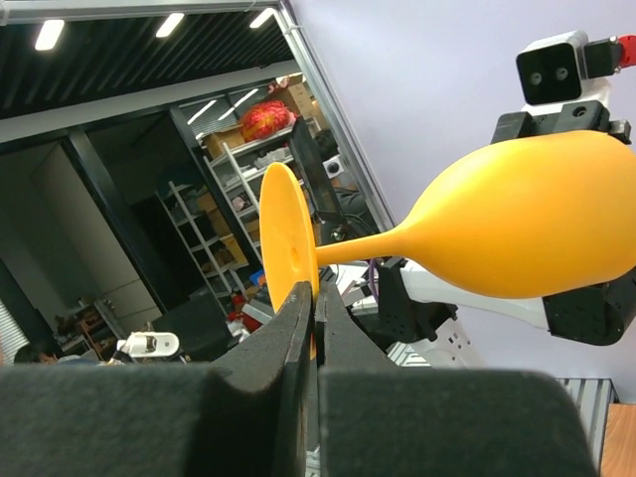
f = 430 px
1. For this image, determine the depth of point [513, 262]. (in millimetres) No need to be exact. Return JSON.
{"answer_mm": 161}
2. What's the depth to point [626, 84] (millimetres)? No need to be exact. Return JSON.
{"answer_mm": 566}
3. Tell me the distance from the viewpoint to point [557, 225]. (in millimetres) No need to be exact. Return JSON.
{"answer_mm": 157}
4. Tell me how far it is between point [626, 84] and point [557, 225]. (in millimetres) No need to be exact. Return JSON.
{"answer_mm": 570}
